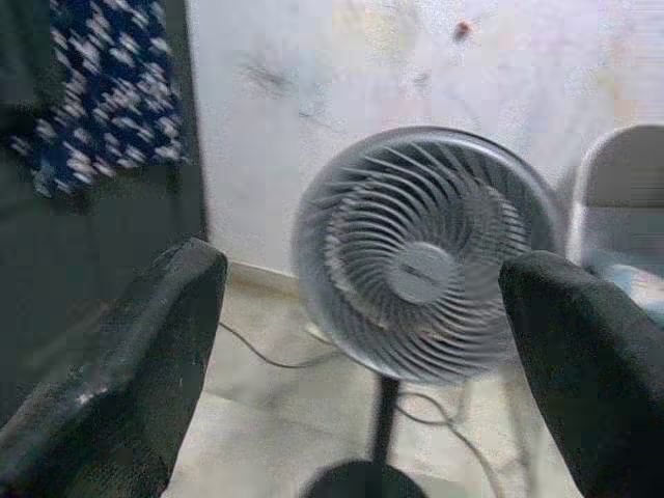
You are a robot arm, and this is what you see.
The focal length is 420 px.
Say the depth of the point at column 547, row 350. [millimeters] 83mm
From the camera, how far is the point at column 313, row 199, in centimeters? 41cm
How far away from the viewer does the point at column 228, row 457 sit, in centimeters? 91cm
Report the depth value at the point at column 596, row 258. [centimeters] 85cm
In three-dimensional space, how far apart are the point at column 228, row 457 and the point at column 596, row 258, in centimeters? 87cm
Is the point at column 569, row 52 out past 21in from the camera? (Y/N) Y
